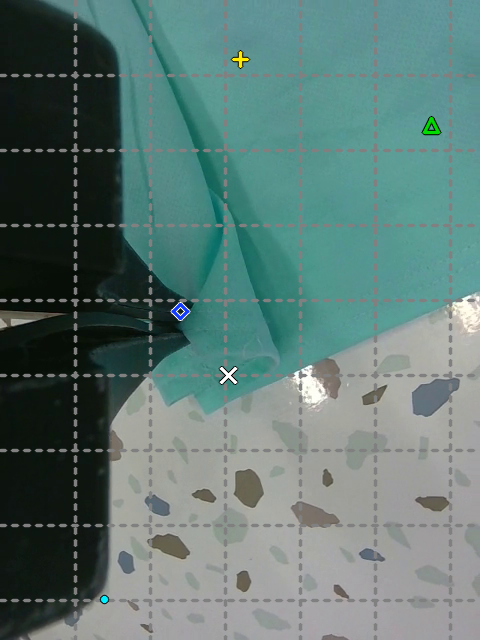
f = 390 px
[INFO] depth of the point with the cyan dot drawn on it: 250 millimetres.
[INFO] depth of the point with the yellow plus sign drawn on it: 160 millimetres.
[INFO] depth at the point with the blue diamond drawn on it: 125 millimetres.
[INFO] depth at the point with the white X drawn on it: 188 millimetres.
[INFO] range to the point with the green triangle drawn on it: 144 millimetres.
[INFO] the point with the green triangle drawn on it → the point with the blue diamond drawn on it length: 115 millimetres.
